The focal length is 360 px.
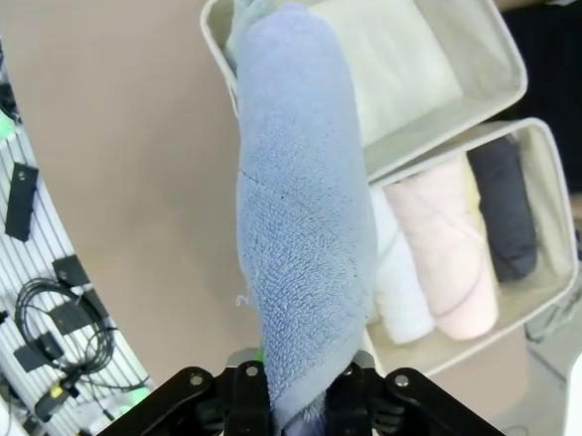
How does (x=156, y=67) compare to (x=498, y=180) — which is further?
(x=156, y=67)

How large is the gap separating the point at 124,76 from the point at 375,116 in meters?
0.329

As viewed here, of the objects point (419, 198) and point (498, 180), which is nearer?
point (419, 198)

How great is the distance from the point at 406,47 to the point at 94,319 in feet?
2.280

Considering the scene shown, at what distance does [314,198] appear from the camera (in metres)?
0.126

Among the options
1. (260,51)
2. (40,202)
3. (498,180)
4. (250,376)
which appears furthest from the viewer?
(40,202)

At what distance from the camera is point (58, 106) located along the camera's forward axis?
0.416 metres

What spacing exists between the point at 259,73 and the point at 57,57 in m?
0.430

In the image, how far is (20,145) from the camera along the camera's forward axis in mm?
553

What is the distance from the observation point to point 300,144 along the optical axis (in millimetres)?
137

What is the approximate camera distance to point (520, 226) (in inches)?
15.57

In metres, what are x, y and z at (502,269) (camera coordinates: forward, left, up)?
(0.417, -0.277, -0.065)

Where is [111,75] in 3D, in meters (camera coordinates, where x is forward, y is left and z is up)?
(0.414, 0.237, 0.190)

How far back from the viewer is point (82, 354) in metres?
0.633

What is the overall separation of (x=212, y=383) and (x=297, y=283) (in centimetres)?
4.0

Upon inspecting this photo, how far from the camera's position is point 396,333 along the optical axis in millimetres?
414

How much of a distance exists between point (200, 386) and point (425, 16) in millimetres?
493

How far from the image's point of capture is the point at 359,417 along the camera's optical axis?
0.080 meters

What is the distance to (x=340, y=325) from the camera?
10.2 centimetres

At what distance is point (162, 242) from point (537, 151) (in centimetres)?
48.0

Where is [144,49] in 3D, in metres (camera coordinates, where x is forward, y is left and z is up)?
(0.411, 0.190, 0.221)

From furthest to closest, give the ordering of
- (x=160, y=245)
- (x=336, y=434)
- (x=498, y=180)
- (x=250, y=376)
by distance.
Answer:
(x=160, y=245)
(x=498, y=180)
(x=250, y=376)
(x=336, y=434)

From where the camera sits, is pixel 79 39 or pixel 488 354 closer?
pixel 79 39
